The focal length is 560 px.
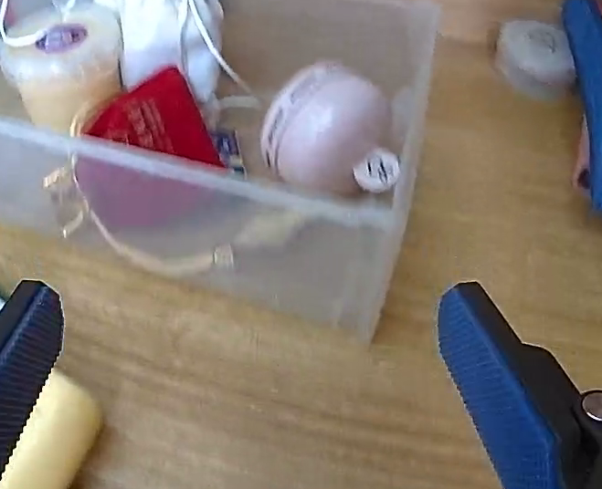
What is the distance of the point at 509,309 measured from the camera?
9.67 inches

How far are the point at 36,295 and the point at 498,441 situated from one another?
0.085 meters

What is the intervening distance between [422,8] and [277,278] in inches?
6.38

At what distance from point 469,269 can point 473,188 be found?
57mm

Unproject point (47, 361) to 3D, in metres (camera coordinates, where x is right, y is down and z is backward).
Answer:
(-0.046, 0.023, -0.097)

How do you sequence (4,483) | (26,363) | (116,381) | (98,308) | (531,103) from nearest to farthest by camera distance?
(26,363) → (4,483) → (116,381) → (98,308) → (531,103)

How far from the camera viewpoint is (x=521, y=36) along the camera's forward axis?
0.354 m

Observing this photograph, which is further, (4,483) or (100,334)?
(100,334)

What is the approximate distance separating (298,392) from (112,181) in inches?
4.27

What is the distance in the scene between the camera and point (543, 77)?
34.1cm

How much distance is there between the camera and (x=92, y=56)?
0.252m

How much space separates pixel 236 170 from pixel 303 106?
61 mm

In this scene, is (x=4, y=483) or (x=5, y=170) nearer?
(x=4, y=483)

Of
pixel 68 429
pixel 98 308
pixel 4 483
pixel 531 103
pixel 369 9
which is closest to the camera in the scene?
pixel 4 483

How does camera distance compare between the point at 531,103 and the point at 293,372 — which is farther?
the point at 531,103

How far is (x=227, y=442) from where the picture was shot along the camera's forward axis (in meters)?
0.202

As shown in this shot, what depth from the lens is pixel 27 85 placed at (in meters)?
0.247

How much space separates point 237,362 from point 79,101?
0.152 meters

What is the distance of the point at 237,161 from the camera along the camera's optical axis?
0.933ft

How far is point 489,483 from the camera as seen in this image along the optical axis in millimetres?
193

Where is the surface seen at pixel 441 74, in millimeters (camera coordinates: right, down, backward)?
(99, -114, -368)

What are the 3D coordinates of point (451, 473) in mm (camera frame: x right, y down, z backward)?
(57, 88, -196)

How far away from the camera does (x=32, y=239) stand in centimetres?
25.7
